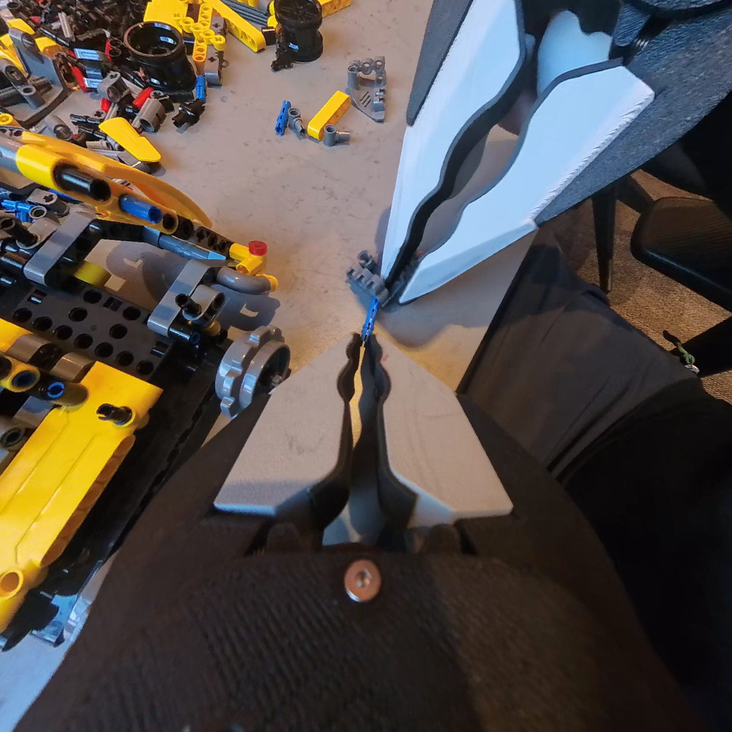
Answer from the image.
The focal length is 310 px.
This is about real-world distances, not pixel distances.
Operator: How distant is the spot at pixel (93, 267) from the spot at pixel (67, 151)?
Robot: 5.1 centimeters
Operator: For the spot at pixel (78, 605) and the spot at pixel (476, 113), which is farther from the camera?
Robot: The spot at pixel (476, 113)
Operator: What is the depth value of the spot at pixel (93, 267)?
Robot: 12.0 centimeters
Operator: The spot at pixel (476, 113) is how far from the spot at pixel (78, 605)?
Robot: 19.6 centimeters
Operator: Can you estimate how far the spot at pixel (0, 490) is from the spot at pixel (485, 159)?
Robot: 27.5 centimeters
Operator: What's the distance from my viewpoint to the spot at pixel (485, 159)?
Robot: 20.1 centimeters
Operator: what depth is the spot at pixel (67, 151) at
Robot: 8.1 centimeters
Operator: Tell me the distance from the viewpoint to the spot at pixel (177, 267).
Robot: 15.6 centimeters
